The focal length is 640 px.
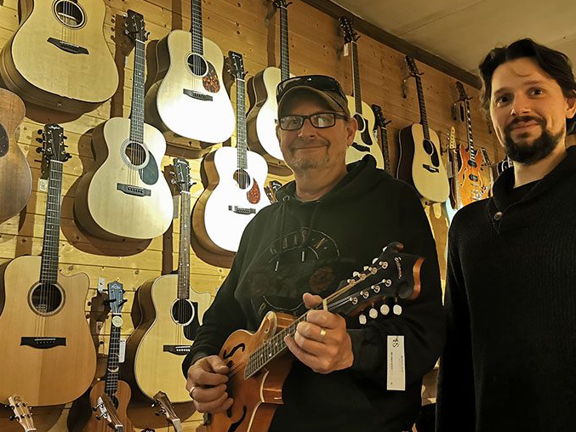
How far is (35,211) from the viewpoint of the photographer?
2632 millimetres

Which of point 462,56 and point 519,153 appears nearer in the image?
point 519,153

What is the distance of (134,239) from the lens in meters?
2.84

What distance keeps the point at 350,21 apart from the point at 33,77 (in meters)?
2.45

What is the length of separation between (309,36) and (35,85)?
81.7 inches

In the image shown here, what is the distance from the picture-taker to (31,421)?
2.29 meters

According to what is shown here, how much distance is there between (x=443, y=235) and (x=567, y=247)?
362 centimetres

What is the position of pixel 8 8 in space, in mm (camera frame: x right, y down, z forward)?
(-1156, -861, 2702)

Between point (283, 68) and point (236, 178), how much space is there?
85cm

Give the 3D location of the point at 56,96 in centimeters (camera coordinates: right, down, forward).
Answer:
(-93, -48, 262)

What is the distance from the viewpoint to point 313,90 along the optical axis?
5.51ft

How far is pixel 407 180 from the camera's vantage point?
4396 millimetres

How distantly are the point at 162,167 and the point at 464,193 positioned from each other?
9.14 feet

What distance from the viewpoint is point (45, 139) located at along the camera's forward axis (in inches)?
105

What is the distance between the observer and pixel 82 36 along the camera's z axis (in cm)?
277

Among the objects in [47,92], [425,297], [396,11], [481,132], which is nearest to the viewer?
[425,297]

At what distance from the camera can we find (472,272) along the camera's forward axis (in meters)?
1.48

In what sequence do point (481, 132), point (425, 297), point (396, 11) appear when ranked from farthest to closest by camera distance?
point (481, 132) > point (396, 11) > point (425, 297)

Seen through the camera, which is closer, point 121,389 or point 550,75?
point 550,75

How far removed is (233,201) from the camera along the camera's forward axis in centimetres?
319

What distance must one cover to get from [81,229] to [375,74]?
2681 mm

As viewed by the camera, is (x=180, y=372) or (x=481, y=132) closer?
(x=180, y=372)

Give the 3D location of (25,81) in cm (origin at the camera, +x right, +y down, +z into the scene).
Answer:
(-101, -53, 254)
